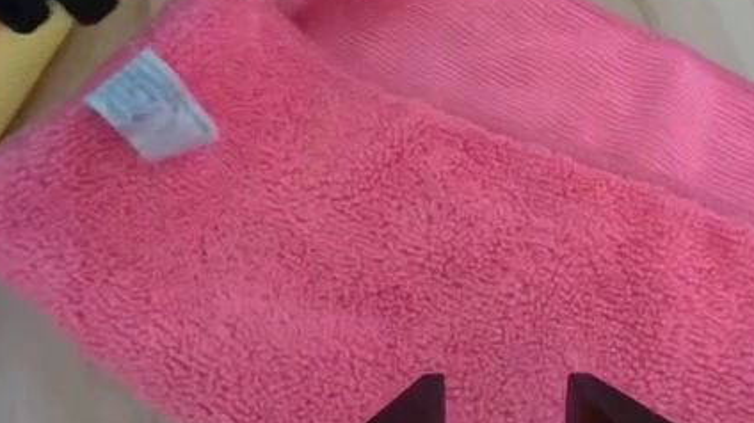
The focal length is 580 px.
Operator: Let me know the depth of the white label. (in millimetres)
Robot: 150 millimetres
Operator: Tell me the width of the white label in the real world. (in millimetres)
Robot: 28 millimetres
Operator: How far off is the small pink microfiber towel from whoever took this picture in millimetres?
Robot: 169 millimetres
